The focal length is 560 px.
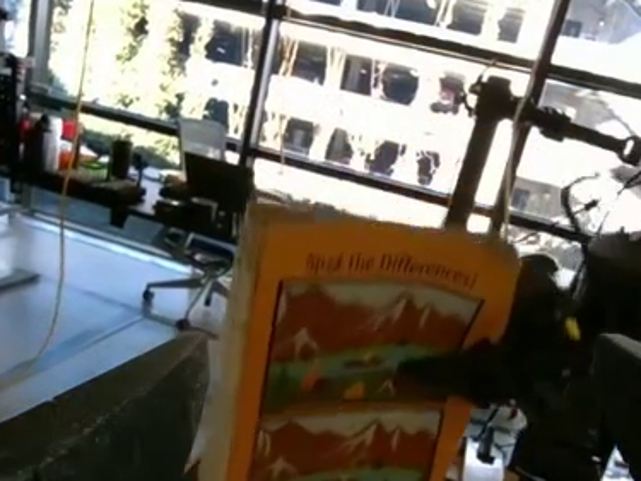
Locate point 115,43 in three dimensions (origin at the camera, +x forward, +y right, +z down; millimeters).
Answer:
(3633, -1308, -1256)

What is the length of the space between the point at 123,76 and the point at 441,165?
83.26 inches

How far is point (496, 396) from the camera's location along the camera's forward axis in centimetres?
41.8

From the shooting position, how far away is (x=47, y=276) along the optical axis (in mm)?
3180

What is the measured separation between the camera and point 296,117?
3.451m

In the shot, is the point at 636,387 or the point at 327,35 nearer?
the point at 636,387

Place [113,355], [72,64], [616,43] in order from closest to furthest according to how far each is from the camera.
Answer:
[113,355], [616,43], [72,64]

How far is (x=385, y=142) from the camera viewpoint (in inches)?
132.26

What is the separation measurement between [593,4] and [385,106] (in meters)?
1.272

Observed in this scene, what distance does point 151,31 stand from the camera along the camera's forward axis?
3.567 meters

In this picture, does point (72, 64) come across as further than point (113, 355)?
Yes

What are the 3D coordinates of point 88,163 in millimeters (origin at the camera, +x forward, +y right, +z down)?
(2282, -934, -308)

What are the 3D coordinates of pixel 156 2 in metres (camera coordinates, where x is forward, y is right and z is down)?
(3.523, -1.015, -1.476)

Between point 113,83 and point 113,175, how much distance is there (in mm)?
1682

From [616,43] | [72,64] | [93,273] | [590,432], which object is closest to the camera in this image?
[590,432]

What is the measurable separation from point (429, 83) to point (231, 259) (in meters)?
1.542

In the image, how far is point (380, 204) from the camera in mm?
3426

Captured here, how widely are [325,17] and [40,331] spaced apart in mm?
2310

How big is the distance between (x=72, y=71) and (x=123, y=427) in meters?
4.106

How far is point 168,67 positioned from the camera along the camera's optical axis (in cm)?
358.7

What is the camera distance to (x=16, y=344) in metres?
2.435

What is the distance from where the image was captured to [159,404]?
0.086 meters
